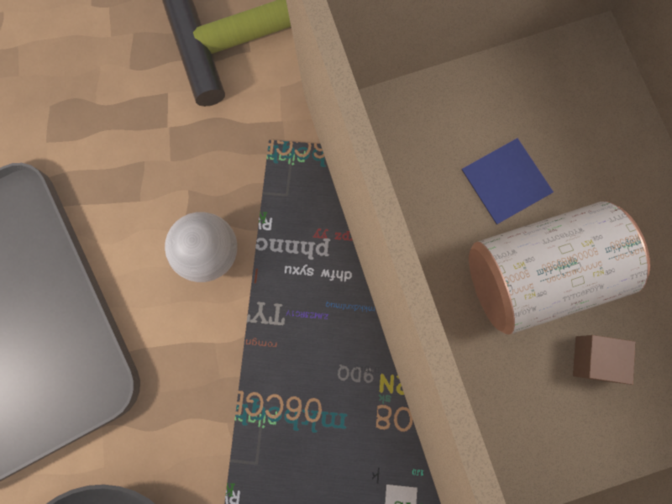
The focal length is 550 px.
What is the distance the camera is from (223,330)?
1.515ft

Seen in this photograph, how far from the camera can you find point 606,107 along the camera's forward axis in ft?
1.59

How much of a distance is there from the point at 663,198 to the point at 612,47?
143mm

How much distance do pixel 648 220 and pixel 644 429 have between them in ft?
0.56

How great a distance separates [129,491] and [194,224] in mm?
206

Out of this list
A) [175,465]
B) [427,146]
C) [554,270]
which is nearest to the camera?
[554,270]

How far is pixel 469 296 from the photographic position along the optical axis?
458 millimetres

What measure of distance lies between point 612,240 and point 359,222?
18.4 cm

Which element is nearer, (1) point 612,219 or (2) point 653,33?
(1) point 612,219

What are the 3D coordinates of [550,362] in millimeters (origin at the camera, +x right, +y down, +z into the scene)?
(173, 89, 446)

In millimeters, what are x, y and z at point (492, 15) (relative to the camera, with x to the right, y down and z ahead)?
(126, -190, 443)

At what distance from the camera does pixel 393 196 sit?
25.1 centimetres

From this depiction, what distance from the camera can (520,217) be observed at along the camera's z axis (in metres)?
0.47

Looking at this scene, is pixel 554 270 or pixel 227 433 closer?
pixel 554 270

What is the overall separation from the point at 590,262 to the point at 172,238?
30.7 cm

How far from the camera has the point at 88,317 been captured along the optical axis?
18.28 inches

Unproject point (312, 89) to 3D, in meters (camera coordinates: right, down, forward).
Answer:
(-0.017, -0.114, 0.387)

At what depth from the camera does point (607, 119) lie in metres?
0.48

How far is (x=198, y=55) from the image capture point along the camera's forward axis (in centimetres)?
47.9

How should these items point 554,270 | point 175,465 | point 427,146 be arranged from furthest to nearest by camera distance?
point 427,146 → point 175,465 → point 554,270

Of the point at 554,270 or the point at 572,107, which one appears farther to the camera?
the point at 572,107

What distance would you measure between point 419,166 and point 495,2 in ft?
0.46

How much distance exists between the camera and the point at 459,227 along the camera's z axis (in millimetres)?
469
